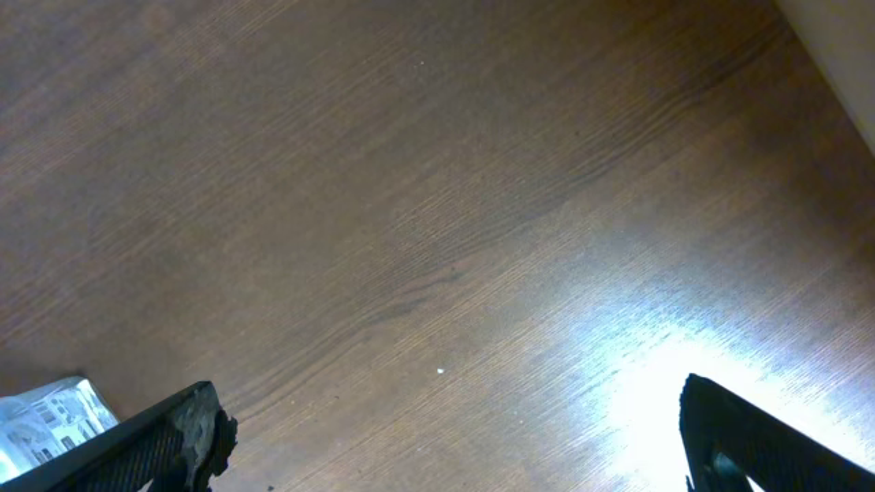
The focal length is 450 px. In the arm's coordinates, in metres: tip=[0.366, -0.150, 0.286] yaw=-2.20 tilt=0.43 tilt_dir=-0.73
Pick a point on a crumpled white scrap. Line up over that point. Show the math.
Crumpled white scrap: pixel (49, 418)
Spot straight below the gripper: (419, 285)
Gap right in the picture ~ -0.264 m
Gap up in the picture ~ -0.091 m
Picture right, in the arm's axes = (cos(yaw), sin(yaw)) = (cos(-2.20), sin(-2.20)) = (-0.589, -0.808)
Picture up, in the arm's axes = (-sin(yaw), cos(yaw)) = (0.808, -0.589)
Move = gap right * picture right + gap up * picture up = -0.264 * (-0.589, -0.808) + (-0.091) * (0.808, -0.589) = (0.082, 0.267) m
Target = tip + move = (0.366, -0.150) + (0.082, 0.267) = (0.448, 0.117) m
Length of the move = sqrt(0.082**2 + 0.267**2) = 0.279 m
Lined up before the move (within 0.02 m)? 0.279 >= 0.02, so no
